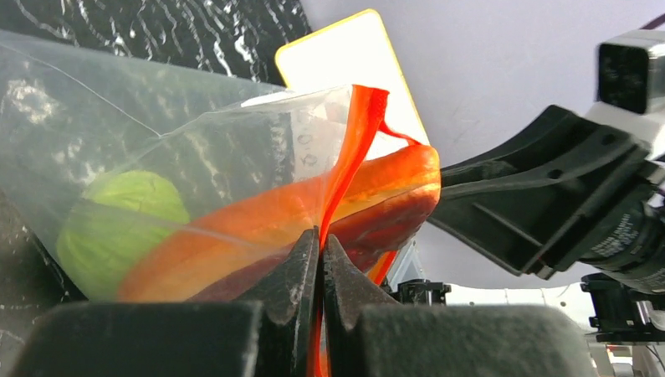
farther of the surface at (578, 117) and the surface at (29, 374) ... the surface at (578, 117)
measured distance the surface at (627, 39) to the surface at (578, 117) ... 5.0 cm
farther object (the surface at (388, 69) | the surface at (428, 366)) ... the surface at (388, 69)
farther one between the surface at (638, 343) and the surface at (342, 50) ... the surface at (342, 50)
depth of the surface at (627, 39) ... 21.9 cm
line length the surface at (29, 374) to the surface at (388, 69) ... 65.7 cm
